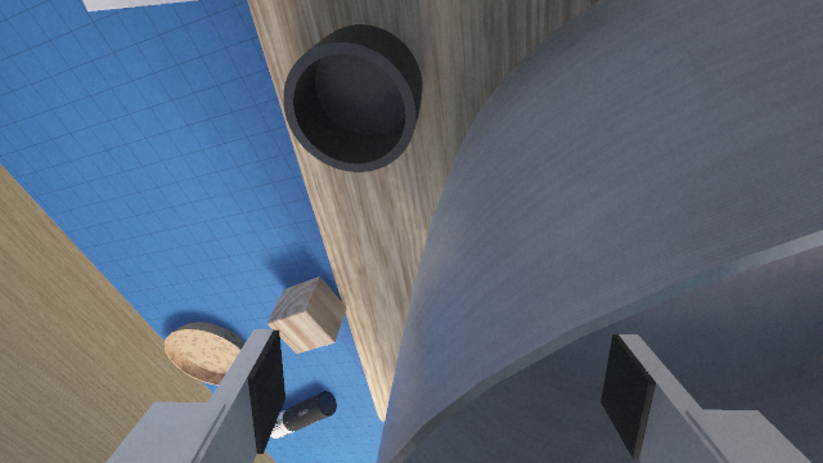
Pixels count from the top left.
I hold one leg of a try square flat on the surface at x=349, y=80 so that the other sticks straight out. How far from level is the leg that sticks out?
~90 degrees
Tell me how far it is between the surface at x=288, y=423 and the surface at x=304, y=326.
~14 cm
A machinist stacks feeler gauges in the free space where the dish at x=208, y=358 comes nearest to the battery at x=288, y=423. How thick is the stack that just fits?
~4 cm
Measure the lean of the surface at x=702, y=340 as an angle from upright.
~90 degrees
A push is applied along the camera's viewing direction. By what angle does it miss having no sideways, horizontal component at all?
~38 degrees
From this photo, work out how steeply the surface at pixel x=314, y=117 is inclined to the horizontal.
~88 degrees
